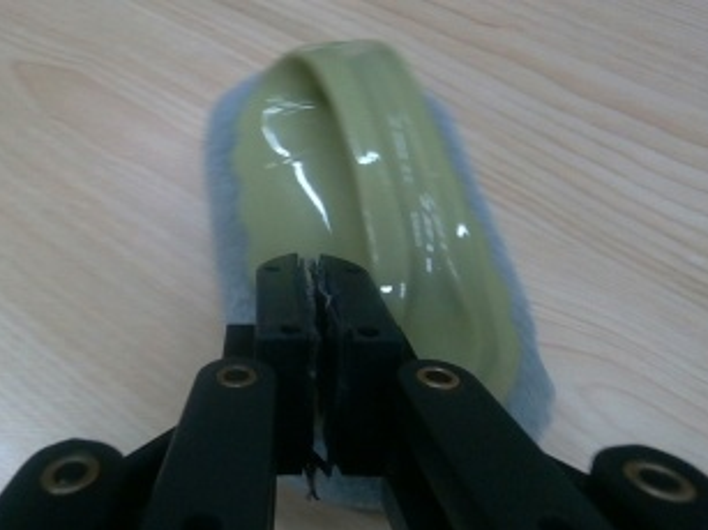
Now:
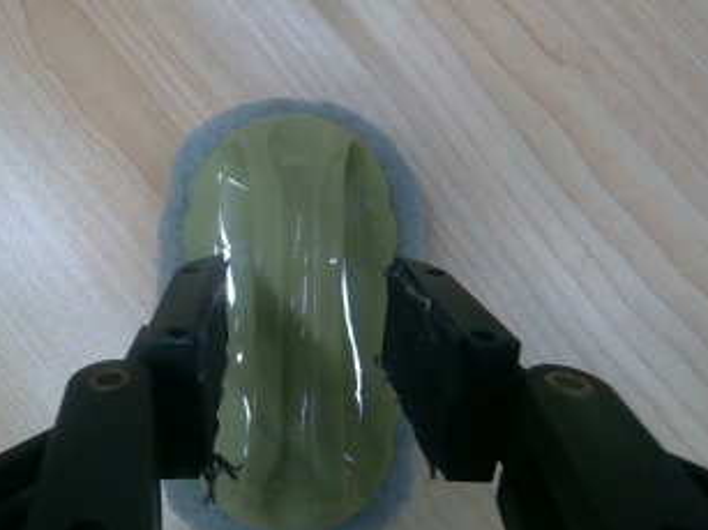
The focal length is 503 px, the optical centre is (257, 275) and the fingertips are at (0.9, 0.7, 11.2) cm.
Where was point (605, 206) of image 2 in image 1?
[594, 109]
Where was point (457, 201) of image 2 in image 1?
[469, 134]
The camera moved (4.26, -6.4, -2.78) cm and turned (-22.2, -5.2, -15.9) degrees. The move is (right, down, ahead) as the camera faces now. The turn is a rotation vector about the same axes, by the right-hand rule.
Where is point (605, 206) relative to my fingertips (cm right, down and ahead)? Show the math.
In image 1: (594, 109)
Lens distortion: small
Corrected for the turn = (594, 109) rotated by (22.2, 5.2, 15.9) degrees = (820, -27)
Parallax in y = -27 − 206 = -233 px
Pixels from centre = -27 − 275 = -302 px
Depth = (focal length × move down − pixels from centre × move ahead) ÷ parallax = (503 × (-6.4) − (-302) × (-2.78)) ÷ (-233) = (-3219.2 − 839.56) ÷ (-233) = -4058.76 ÷ (-233) = 17.4 cm
Right of the camera ≈ 12.2 cm
Down from the camera ≈ -2.4 cm
Offset = (right, down, depth) − fingertips = (12.2, -2.4, 17.4) − (0.9, 0.7, 11.2) = (11.3, -3.1, 6.2) cm
Would the fingertips close on that exact spot? no
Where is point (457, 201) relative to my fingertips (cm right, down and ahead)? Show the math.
In image 1: (469, 134)
Lens distortion: small
Corrected for the turn = (469, 134) rotated by (22.2, 5.2, 15.9) degrees = (643, -33)
Parallax in y = -33 − 201 = -234 px
Pixels from centre = -33 − 275 = -308 px
Depth = (focal length × move down − pixels from centre × move ahead) ÷ parallax = (503 × (-6.4) − (-308) × (-2.78)) ÷ (-234) = (-3219.2 − 856.24) ÷ (-234) = -4075.44 ÷ (-234) = 17.4 cm
Right of the camera = (x − centre x) × depth ÷ focal length = (457 − 257) × 17.4 ÷ 503 = 6.9 cm
Down from the camera = (y − centre y) × depth ÷ focal length = (201 − 275) × 17.4 ÷ 503 = -2.6 cm
Offset = (right, down, depth) − fingertips = (6.9, -2.6, 17.4) − (0.9, 0.7, 11.2) = (6.0, -3.3, 6.2) cm
Would the fingertips close on that exact spot? no
